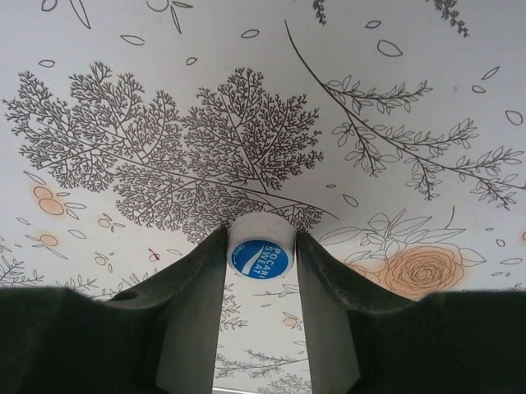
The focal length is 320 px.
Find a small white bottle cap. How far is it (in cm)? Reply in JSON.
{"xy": [260, 252], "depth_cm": 13.6}
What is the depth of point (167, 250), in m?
0.160
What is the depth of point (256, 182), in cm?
13.3
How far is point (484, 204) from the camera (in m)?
0.132
